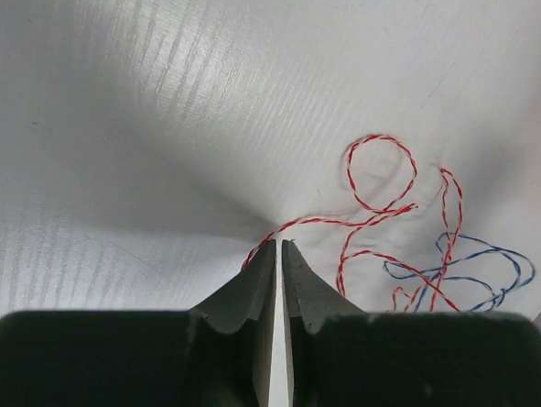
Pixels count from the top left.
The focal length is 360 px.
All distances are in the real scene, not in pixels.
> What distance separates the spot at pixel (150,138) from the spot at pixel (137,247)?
Approx. 4.1 centimetres
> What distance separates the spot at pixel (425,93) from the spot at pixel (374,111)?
Approx. 3.0 centimetres
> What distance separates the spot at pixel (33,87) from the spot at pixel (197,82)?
Approx. 4.1 centimetres
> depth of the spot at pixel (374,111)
Approx. 14.7 centimetres
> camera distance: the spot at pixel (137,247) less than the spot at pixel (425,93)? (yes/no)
Yes
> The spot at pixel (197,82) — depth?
Approx. 10.6 centimetres
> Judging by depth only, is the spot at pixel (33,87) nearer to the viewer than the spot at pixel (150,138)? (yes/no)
Yes
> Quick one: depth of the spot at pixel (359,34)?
Approx. 12.5 centimetres
